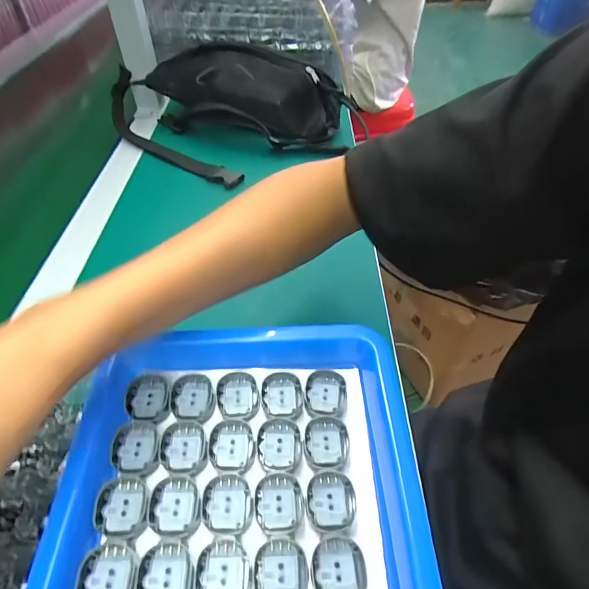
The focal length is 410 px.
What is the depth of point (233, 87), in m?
0.53
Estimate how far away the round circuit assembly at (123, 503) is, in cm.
20.4
